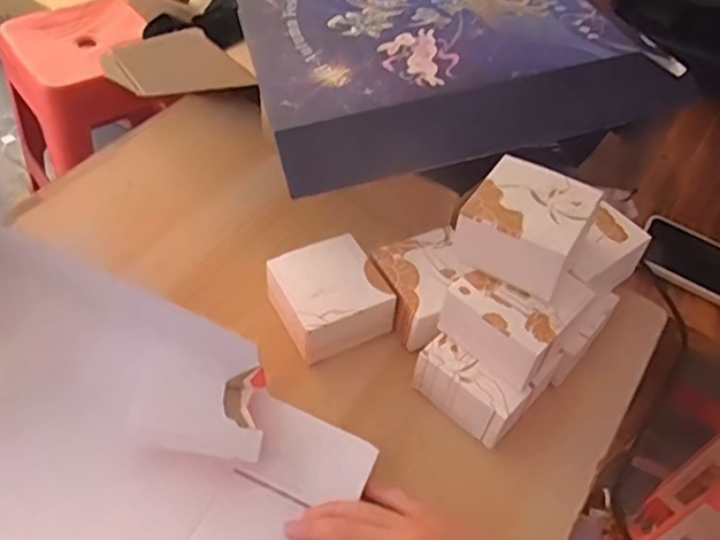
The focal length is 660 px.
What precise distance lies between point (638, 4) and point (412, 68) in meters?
0.585

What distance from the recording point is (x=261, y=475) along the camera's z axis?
503 mm

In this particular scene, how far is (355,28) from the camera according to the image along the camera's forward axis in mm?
709

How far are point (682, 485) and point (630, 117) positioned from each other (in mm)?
764

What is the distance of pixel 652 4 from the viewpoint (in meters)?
1.010

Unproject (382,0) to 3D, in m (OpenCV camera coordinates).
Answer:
(0.026, -0.307, 0.750)

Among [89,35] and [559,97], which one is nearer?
[559,97]

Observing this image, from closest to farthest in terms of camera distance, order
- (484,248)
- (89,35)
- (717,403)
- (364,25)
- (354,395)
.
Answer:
1. (484,248)
2. (354,395)
3. (364,25)
4. (717,403)
5. (89,35)

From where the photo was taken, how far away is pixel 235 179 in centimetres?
73.6

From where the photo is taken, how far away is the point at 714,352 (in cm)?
64.2

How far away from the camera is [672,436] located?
1.308 meters

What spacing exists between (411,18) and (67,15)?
0.960 metres

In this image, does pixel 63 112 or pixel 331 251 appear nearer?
pixel 331 251

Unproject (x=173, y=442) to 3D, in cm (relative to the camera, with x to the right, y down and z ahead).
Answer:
(-14.3, 13.2, 50.2)

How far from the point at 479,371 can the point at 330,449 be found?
13.2cm

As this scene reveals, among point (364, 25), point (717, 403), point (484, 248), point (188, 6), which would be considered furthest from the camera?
point (188, 6)

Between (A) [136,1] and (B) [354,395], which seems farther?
(A) [136,1]

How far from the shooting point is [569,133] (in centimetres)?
65.0

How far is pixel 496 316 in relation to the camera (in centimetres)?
49.4

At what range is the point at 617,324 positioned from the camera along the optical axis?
0.604 metres

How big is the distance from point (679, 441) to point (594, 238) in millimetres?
938

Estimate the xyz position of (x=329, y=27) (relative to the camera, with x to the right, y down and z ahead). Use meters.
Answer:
(-0.033, -0.261, 0.707)

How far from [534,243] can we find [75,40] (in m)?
1.183
